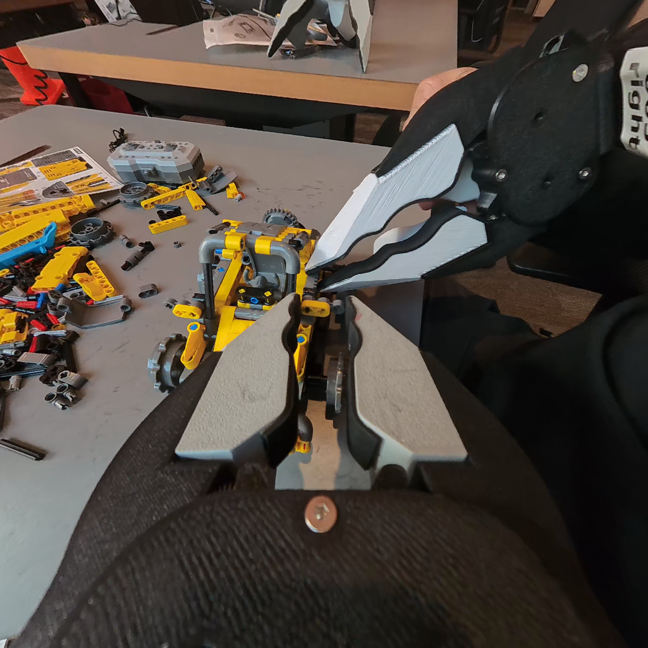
far object pixel column 491, row 280 vs the grey battery box near column 154, row 164:
Pixel column 491, row 280
the booklet near column 52, row 175 behind the grey table near column 105, row 438 (depth):
7.8 inches
sensor-to-pixel column 107, row 249 distance:
11.2 inches
pixel column 515, row 240 distance to camera:
6.2 inches
